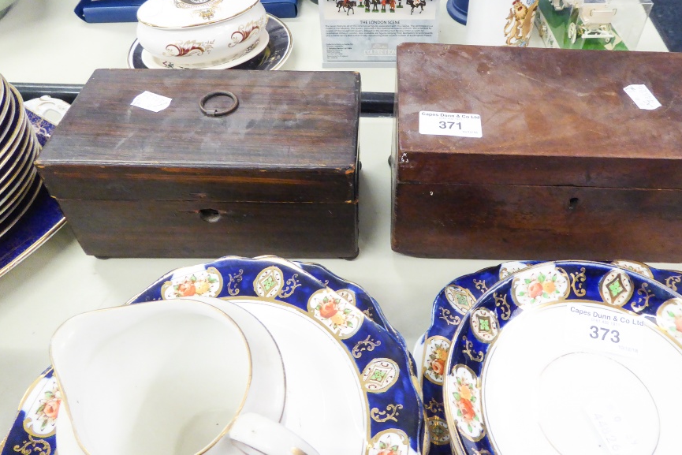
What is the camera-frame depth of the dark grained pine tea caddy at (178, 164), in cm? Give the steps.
Edges: (36, 162), (359, 164)
Real size across the line of sight ≈ 32.5 cm
Apparent size = sqrt((359 - 36)^2 + (164 - 162)^2) = 323 px
Focal length ≈ 550 px
Distance from the camera = focal length * real size / apparent size = 550 * 32.5 / 323 = 55.3 cm
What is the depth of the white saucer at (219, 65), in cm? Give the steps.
Edges: (128, 62), (266, 48)
Real size across the line of sight ≈ 19.3 cm
Apparent size = sqrt((266 - 128)^2 + (62 - 48)^2) = 139 px
Distance from the camera = focal length * real size / apparent size = 550 * 19.3 / 139 = 76.4 cm
